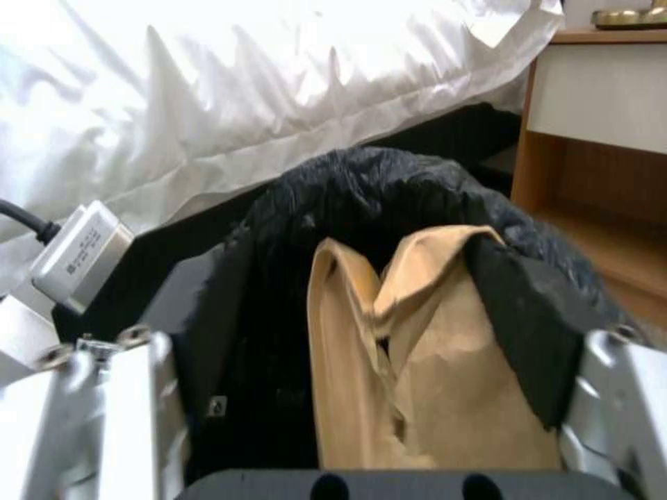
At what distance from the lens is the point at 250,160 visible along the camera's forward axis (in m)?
0.464

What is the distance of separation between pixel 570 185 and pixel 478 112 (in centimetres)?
45.7

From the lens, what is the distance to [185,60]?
1.270 ft

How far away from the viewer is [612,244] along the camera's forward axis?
86.0cm

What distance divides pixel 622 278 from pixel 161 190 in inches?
37.44

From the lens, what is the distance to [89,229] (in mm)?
171

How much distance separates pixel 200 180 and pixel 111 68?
0.132 meters

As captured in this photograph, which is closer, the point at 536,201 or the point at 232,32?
the point at 232,32

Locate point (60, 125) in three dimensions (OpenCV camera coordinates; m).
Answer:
(-0.273, -0.095, 0.335)

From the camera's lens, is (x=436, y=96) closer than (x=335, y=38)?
No

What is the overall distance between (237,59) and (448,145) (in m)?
0.566

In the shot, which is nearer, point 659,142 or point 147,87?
point 147,87

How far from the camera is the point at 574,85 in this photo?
745mm

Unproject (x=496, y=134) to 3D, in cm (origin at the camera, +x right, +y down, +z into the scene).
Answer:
(45.8, -24.7, 94.4)

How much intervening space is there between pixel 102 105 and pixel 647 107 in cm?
92.3

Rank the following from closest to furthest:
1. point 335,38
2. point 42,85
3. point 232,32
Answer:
point 42,85, point 232,32, point 335,38

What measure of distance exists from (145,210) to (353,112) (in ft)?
1.054

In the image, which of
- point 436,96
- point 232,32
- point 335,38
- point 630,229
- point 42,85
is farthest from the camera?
point 630,229

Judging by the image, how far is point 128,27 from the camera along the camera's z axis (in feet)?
1.164

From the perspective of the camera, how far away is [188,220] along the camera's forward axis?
18.32 inches

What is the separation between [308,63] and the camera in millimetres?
480

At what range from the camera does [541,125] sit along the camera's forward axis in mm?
816

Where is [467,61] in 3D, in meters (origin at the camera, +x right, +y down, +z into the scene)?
(0.273, -0.290, 0.681)
